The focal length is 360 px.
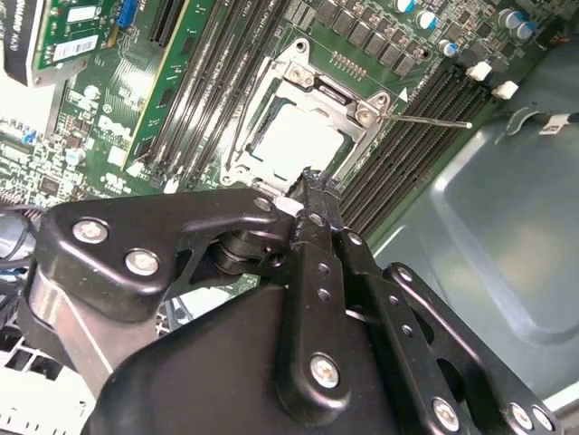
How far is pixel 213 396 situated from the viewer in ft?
0.18

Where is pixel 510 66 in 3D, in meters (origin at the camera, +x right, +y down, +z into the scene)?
(0.126, -0.084, 0.200)

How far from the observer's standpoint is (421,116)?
214 millimetres

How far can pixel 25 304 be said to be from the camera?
2.93 inches

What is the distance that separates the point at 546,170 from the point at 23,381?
334mm

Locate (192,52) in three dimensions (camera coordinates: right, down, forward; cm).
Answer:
(-5.1, -8.7, 19.0)

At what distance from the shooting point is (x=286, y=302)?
0.08 metres

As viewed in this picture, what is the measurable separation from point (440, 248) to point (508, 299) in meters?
0.06

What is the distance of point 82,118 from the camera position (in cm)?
21.7

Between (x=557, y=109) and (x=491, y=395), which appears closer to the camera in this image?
(x=491, y=395)

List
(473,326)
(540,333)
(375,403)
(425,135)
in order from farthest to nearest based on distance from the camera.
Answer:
(425,135)
(473,326)
(540,333)
(375,403)

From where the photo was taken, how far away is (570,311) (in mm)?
134

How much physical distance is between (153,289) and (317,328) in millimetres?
32

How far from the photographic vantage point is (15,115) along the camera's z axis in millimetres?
207

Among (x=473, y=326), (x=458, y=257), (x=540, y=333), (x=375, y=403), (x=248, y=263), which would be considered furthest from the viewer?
(x=458, y=257)

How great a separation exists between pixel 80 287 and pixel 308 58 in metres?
0.17

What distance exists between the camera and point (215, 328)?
0.223ft

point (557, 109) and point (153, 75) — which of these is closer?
point (557, 109)

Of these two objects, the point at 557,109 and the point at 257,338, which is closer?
the point at 257,338

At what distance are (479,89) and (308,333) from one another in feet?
0.61

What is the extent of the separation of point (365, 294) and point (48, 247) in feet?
0.24

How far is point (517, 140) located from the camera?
0.642 feet

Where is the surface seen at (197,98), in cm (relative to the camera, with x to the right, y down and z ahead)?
(-5.2, -6.8, 20.7)
